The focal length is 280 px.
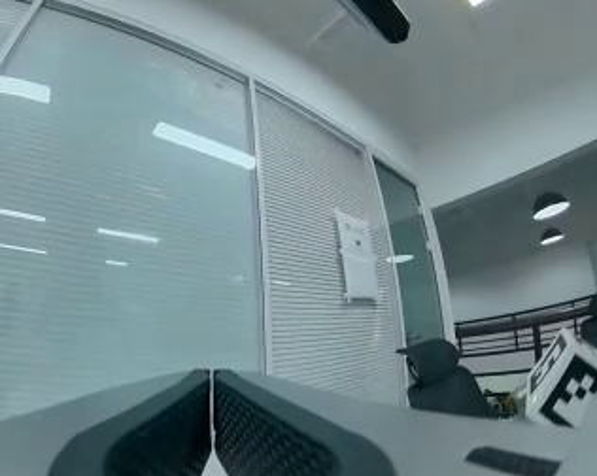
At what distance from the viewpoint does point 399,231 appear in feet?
7.484

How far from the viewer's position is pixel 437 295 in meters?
2.577

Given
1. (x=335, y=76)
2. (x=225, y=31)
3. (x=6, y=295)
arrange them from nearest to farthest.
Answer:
(x=6, y=295) < (x=225, y=31) < (x=335, y=76)

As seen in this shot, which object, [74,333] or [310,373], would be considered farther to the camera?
[310,373]

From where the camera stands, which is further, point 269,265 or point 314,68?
point 314,68

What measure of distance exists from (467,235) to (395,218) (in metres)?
1.881

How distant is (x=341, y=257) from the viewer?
60.85 inches

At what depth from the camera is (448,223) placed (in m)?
3.616

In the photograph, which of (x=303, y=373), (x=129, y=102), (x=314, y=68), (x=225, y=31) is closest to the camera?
(x=129, y=102)

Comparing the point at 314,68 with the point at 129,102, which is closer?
the point at 129,102

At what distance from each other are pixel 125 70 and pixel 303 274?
115.4cm

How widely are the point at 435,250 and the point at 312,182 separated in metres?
1.773

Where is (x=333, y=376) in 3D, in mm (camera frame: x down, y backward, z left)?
(626, -1264, -180)

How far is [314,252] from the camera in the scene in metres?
1.398

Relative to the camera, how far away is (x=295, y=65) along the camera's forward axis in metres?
1.920

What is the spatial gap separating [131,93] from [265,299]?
0.959 m

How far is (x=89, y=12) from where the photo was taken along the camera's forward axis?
0.803 m

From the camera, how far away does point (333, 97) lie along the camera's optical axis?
2166mm

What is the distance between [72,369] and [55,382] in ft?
0.187

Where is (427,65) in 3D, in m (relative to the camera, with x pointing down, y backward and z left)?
(-1.795, -2.830, -1.466)

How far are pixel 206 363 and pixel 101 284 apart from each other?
419 mm

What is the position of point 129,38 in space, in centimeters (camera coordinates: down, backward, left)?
(-89.9, -94.4, 68.2)

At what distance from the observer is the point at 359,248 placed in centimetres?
170.9
